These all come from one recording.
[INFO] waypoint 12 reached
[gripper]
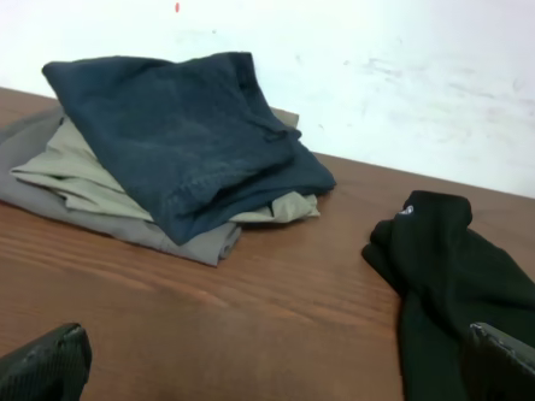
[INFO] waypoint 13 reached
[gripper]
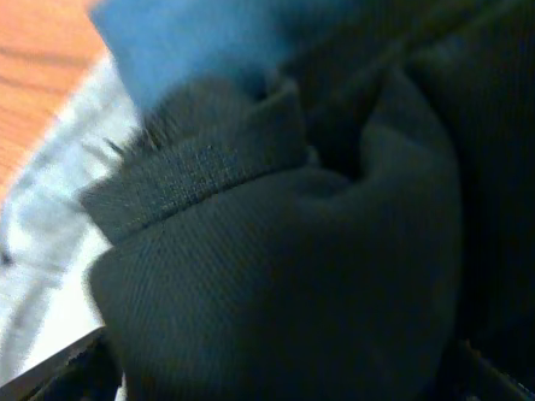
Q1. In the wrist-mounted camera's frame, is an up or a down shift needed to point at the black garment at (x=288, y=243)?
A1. Up

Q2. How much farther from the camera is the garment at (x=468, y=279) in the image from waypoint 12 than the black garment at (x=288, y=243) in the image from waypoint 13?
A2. 26.8 centimetres

